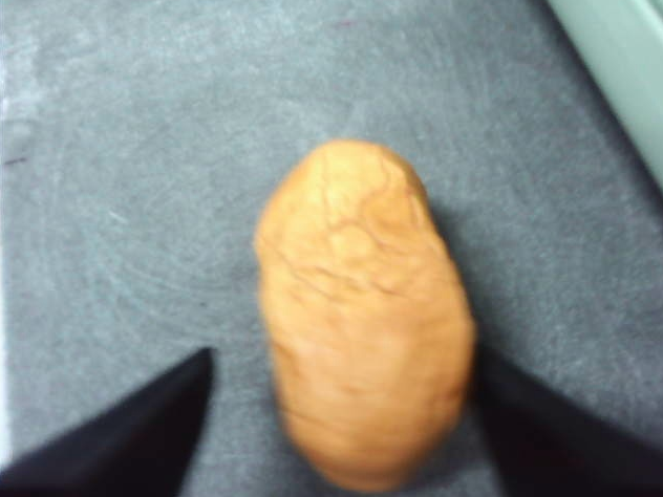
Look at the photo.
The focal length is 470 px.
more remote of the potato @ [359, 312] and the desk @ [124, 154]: The desk
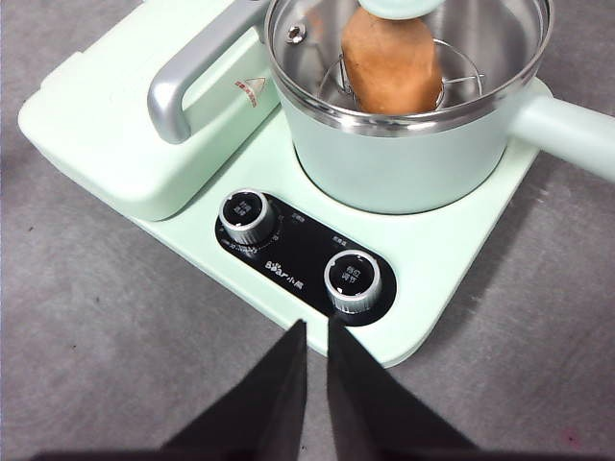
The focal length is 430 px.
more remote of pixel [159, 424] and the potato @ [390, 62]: Pixel [159, 424]
